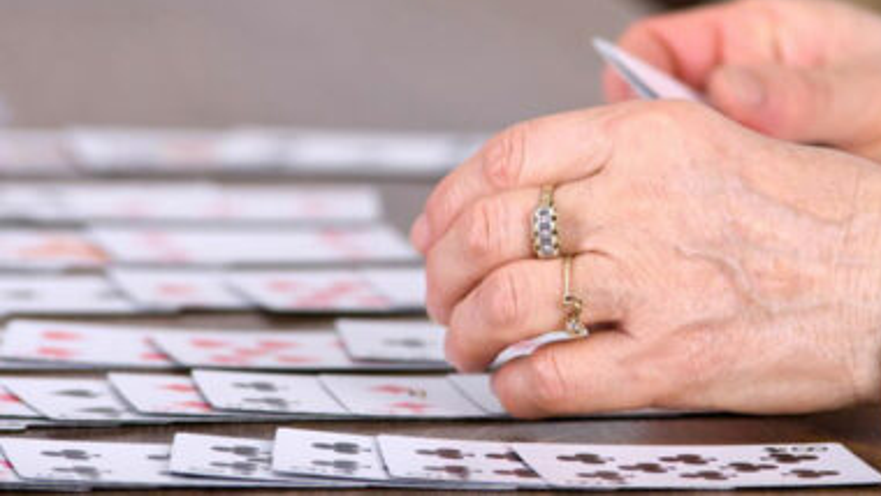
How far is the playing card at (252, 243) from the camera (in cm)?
141.4
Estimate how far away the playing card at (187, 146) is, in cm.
159.1
